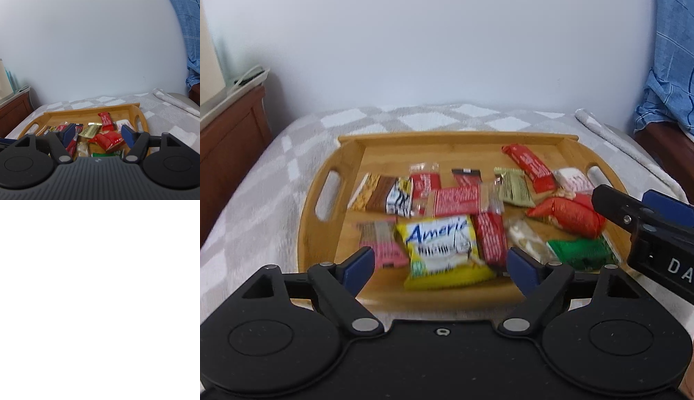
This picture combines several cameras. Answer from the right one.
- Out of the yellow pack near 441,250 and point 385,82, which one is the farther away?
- Comparing the yellow pack near 441,250 with point 385,82, the object at greater depth is point 385,82.
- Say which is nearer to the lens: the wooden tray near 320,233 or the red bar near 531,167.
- Of the wooden tray near 320,233 and the red bar near 531,167, the camera is closer to the wooden tray.
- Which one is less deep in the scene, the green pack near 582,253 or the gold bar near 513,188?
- Between the green pack near 582,253 and the gold bar near 513,188, the one that comes first in depth is the green pack.
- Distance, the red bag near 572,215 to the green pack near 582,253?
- A straight line from the red bag near 572,215 to the green pack near 582,253 would be 4.1 cm long.
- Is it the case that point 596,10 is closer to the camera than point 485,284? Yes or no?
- No.
